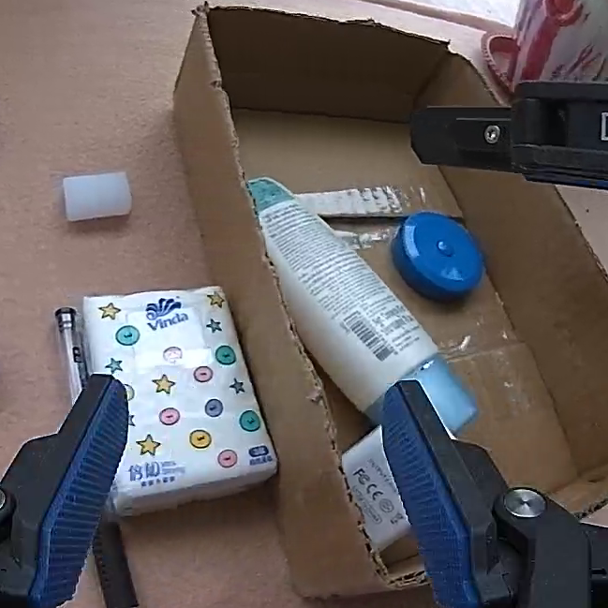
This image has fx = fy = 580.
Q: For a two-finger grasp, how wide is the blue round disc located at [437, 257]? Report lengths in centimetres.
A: About 5.1 centimetres, judging by the image.
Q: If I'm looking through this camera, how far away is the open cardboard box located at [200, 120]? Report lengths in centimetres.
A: Its depth is about 25.1 centimetres.
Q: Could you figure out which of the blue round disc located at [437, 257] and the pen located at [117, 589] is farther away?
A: The blue round disc is further.
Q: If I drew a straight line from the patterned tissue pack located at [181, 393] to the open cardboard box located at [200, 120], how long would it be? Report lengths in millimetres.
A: The distance is about 123 millimetres.
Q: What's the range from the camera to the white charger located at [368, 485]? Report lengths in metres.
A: About 0.173 metres.
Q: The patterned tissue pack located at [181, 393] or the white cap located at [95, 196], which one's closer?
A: Going with the patterned tissue pack.
